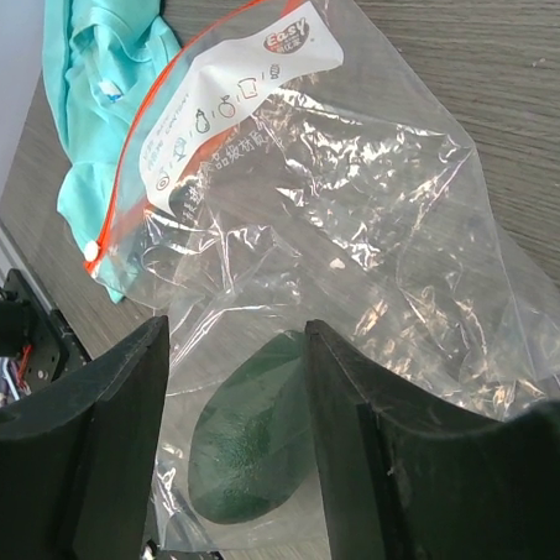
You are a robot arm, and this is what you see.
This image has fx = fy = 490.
Considering only the image's vertical axis, the way the bag at x=313, y=186 lies from the dark green plastic fruit at x=252, y=449 is up.
From the camera's view, the bag at x=313, y=186 is located, with respect to the hand, on the right.
